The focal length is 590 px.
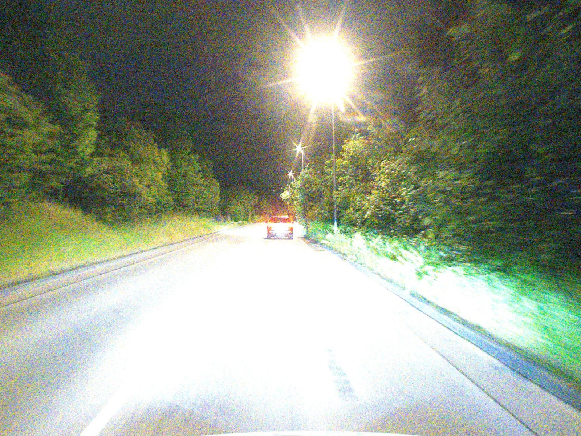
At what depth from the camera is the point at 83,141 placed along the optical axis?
17732 mm

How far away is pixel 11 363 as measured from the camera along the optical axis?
5995mm

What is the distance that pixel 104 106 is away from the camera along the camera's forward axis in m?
19.0

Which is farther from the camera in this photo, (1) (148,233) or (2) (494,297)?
(1) (148,233)

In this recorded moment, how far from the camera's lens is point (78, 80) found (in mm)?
18529

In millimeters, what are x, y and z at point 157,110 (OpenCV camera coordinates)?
(-9278, -7111, 40897)

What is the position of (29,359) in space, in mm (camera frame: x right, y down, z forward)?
(-2776, 1431, 6230)

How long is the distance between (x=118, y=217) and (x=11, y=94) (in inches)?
406

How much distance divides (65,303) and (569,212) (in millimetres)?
8010

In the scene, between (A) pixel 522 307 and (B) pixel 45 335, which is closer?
(A) pixel 522 307

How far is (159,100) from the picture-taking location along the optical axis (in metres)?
41.1

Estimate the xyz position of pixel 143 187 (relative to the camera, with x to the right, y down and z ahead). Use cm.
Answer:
(-653, -128, 2605)

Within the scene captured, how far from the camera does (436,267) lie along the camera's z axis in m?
9.54

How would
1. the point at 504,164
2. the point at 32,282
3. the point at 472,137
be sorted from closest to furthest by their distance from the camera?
1. the point at 472,137
2. the point at 504,164
3. the point at 32,282

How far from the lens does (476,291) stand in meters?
7.85

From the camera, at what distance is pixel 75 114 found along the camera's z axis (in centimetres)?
1794

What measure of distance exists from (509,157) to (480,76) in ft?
4.38

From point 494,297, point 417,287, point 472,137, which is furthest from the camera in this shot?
point 417,287

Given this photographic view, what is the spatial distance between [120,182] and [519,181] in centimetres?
1883

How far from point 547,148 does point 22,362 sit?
21.4 feet

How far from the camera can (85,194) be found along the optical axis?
938 inches

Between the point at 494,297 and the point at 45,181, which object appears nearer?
the point at 494,297

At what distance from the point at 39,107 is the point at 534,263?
14.5m
